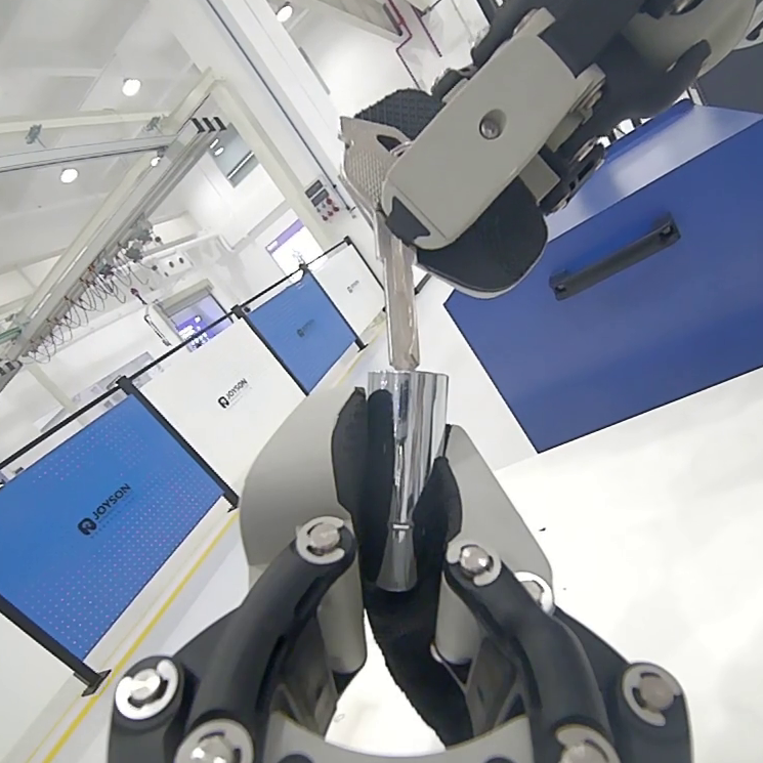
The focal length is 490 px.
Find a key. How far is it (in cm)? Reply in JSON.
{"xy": [401, 297], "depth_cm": 12.1}
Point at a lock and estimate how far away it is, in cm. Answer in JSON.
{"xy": [410, 459], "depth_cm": 11.7}
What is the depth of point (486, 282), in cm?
12.7
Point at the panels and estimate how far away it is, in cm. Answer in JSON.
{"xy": [29, 521], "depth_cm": 256.9}
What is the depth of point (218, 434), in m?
3.779
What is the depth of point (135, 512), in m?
3.052
